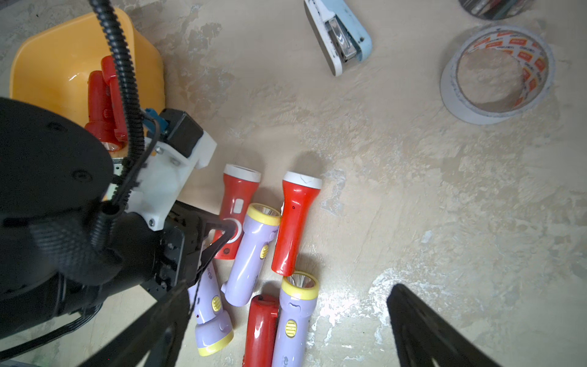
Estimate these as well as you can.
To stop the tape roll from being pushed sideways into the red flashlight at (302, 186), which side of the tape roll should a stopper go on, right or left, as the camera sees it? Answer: left
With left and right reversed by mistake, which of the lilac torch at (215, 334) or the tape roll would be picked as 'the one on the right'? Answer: the lilac torch
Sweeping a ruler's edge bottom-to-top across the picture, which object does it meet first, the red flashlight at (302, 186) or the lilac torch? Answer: the lilac torch
